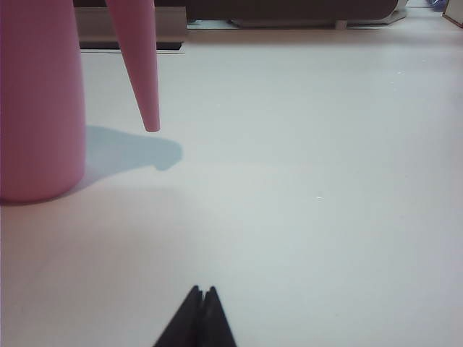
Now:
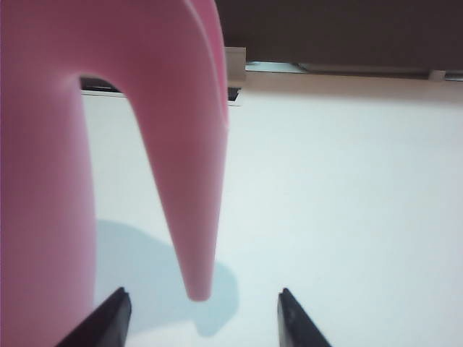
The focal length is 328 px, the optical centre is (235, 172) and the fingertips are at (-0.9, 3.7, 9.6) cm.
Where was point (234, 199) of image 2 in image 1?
[178, 109]
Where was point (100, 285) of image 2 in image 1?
[88, 156]
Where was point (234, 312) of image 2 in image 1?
[180, 159]
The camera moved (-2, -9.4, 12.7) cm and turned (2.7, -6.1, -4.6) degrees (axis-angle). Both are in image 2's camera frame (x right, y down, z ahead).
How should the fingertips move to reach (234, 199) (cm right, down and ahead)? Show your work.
Match in image 1: (178, 109)
Lens distortion: small
Without the rotation = (178, 109) rotated by (-2.7, 6.1, 4.6) degrees = (218, 123)
Parallax in y = 123 - 199 = -76 px
Pixels from centre = 123 - 172 = -49 px
Depth = (focal length × move down - pixels from centre × move ahead) / parallax = (328 × (-9.4) - (-49) × 12.7) / (-76) = (-3083.2 - (-622.3)) / (-76) = -2460.9 / (-76) = 32.4 cm
Right of the camera = (x - centre x) × depth / focal length = (234 - 235) × 32.4 / 328 = -0.1 cm
Down from the camera = (y - centre y) × depth / focal length = (199 - 172) × 32.4 / 328 = 2.7 cm
From the fingertips = (right, down, depth) - fingertips = (-0.1, 2.7, 32.4) - (-0.9, 3.7, 9.6) = (0.8, -1.0, 22.8) cm
Between the fingers? no
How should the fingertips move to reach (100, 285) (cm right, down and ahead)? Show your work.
Match in image 1: (88, 156)
Lens distortion: small
Without the rotation = (88, 156) rotated by (-2.7, 6.1, 4.6) degrees = (129, 162)
Parallax in y = 162 - 285 = -123 px
Pixels from centre = 162 - 172 = -10 px
Depth = (focal length × move down - pixels from centre × move ahead) / parallax = (328 × (-9.4) - (-10) × 12.7) / (-123) = (-3083.2 - (-127)) / (-123) = -2956.2 / (-123) = 24.0 cm
Right of the camera = (x - centre x) × depth / focal length = (100 - 235) × 24.0 / 328 = -9.9 cm
Down from the camera = (y - centre y) × depth / focal length = (285 - 172) × 24.0 / 328 = 8.3 cm
From the fingertips = (right, down, depth) - fingertips = (-9.9, 8.3, 24.0) - (-0.9, 3.7, 9.6) = (-9.0, 4.6, 14.4) cm
Between the fingers? no
